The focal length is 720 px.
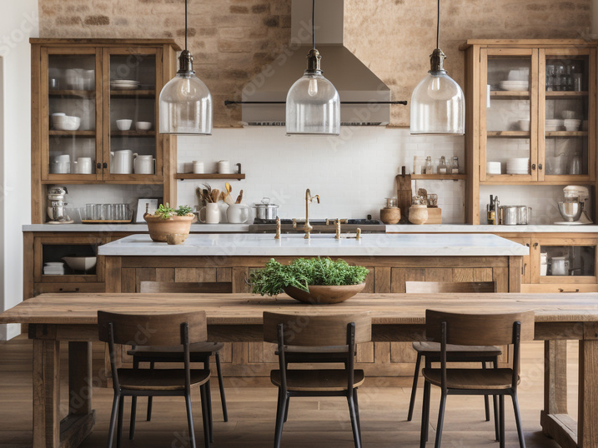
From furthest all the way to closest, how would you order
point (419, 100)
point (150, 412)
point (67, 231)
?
point (67, 231) > point (150, 412) > point (419, 100)

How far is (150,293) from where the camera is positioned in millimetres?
4120

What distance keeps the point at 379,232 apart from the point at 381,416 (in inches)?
112

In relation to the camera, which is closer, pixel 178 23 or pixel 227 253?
pixel 227 253

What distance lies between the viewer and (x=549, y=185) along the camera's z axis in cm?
744

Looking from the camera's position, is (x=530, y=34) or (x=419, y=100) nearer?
(x=419, y=100)

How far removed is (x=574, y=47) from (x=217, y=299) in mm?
4882

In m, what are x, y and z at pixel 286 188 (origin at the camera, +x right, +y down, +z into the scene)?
(-0.13, -0.38, 7.71)

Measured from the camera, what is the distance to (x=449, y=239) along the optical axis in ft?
18.0

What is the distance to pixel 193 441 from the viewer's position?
3.28 m

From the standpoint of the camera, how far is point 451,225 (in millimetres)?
7087

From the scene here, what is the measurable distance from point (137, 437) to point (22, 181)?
12.3ft

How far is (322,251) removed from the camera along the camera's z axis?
16.1ft

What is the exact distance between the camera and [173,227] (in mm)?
5135

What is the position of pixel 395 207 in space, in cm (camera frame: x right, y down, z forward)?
(100, -17, 749)

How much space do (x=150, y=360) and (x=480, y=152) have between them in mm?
4387

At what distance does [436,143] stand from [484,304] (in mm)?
4187

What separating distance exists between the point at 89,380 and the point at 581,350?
2669mm

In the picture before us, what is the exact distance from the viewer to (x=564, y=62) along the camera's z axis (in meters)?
7.06

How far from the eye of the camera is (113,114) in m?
7.21

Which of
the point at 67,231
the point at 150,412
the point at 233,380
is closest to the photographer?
the point at 150,412

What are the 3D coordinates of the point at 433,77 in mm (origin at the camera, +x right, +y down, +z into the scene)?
(633, -693, 3405)
